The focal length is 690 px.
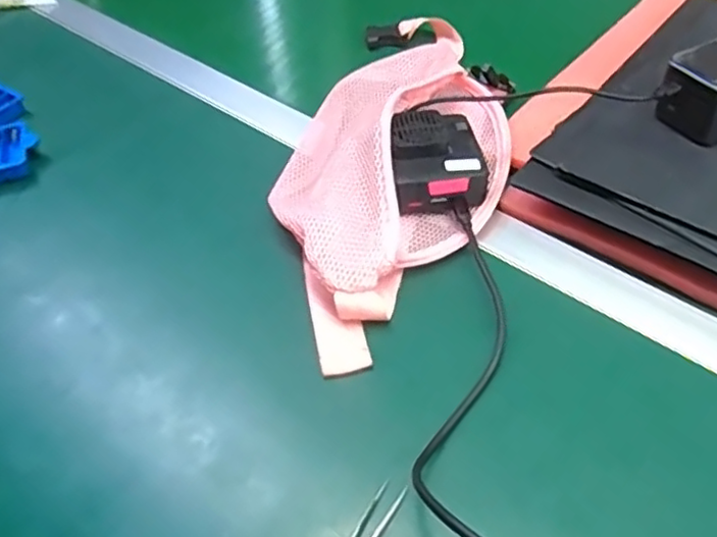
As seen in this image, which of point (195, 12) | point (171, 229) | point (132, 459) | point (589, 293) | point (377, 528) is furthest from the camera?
point (195, 12)

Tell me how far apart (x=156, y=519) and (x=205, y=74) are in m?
0.570

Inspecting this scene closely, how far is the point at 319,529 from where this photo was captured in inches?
14.15

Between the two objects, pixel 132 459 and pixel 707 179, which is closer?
pixel 132 459

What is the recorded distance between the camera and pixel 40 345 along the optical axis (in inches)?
17.76

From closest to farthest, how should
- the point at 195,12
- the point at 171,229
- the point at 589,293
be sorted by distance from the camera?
the point at 589,293, the point at 171,229, the point at 195,12

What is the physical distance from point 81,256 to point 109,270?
0.028 meters

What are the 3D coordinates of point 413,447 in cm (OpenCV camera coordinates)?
(3.1, 9.9, 38.6)

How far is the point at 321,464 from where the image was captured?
0.386 meters

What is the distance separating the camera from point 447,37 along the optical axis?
0.676m

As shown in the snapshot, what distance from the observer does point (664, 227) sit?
0.435 meters

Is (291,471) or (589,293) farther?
(589,293)

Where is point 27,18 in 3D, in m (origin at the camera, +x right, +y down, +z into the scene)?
(-0.362, -0.275, 0.767)

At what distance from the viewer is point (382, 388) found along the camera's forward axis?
1.359 ft

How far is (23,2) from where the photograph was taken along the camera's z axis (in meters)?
0.784

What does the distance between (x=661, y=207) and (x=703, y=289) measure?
6.0cm

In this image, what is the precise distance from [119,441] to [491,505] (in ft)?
0.686

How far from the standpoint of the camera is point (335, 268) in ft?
1.458

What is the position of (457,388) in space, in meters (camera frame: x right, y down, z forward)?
(0.059, 0.071, 0.407)

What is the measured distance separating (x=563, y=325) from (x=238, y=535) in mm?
222

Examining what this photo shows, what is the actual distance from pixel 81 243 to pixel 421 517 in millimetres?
315

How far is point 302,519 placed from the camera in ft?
1.198

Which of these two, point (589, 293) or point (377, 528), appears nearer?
point (377, 528)
